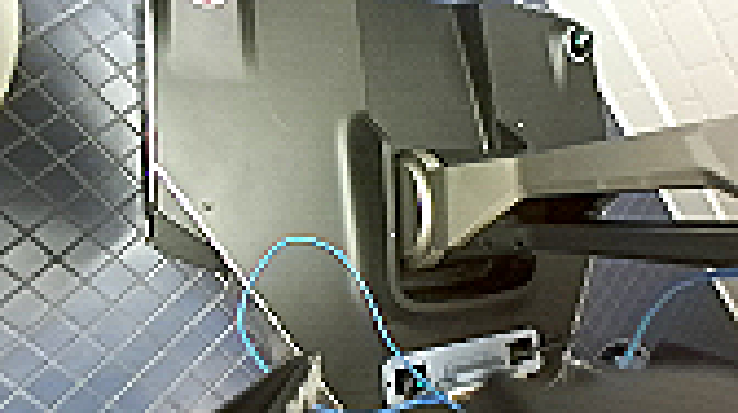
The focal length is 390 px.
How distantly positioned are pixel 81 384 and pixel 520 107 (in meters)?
0.765

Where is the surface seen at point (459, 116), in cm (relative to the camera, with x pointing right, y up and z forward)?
(13.2, 14.0, 54.4)

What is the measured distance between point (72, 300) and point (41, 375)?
0.365ft

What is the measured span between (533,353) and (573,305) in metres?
0.100

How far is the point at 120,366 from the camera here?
612mm

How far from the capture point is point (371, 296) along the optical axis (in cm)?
42.0

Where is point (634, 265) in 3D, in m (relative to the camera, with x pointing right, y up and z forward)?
(0.776, -0.137, 1.122)

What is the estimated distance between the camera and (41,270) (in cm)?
57.7

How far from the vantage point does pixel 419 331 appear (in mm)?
440

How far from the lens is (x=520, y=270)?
50.1cm

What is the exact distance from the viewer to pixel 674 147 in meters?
0.199

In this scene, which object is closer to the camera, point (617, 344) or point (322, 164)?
point (322, 164)

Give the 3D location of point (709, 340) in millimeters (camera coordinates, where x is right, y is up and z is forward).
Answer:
(1133, -402, 1281)

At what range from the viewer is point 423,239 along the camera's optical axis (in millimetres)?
372

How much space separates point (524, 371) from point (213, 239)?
398mm

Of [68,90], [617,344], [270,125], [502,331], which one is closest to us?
[270,125]

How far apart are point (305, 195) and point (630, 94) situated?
0.855 metres

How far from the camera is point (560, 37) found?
60.6 cm

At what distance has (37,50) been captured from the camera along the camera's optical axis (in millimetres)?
585

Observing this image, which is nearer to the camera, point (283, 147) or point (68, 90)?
point (283, 147)

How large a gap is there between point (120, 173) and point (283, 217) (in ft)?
1.260

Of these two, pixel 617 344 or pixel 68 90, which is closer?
pixel 68 90

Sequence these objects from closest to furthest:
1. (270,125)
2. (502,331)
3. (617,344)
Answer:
(270,125), (502,331), (617,344)
